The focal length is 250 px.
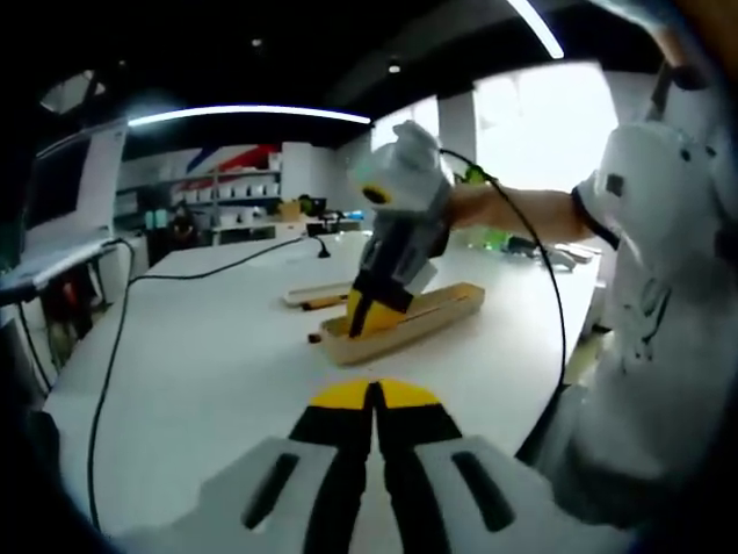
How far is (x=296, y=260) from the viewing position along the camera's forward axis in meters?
0.624

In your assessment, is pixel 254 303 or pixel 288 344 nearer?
pixel 288 344

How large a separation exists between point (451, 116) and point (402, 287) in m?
3.327

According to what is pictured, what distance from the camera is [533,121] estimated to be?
1.713 m

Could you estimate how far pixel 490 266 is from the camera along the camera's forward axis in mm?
579

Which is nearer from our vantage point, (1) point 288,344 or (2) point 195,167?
(1) point 288,344

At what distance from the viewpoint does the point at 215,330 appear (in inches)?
9.46

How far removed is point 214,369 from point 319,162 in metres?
5.558

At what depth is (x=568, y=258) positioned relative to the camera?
562mm

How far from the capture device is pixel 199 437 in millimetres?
100

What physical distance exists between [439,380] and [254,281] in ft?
1.258

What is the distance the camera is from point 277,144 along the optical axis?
4432 millimetres

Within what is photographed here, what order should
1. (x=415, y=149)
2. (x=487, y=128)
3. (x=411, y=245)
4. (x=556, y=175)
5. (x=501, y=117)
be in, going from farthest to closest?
(x=487, y=128)
(x=501, y=117)
(x=556, y=175)
(x=411, y=245)
(x=415, y=149)

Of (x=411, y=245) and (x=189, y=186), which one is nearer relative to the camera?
(x=411, y=245)

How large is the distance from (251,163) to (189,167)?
1398 mm

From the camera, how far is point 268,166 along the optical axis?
4393mm

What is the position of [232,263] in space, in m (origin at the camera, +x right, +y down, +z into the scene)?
(-0.381, -0.038, 0.601)

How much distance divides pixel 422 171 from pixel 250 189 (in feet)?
16.556

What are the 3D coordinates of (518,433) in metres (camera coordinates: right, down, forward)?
(0.095, 0.102, 0.110)

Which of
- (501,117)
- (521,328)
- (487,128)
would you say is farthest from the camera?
(487,128)

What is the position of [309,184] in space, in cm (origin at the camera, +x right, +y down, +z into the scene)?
(-130.5, -200.5, 488.4)

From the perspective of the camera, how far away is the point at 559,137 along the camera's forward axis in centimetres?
153.2

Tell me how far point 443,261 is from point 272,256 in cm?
49.6
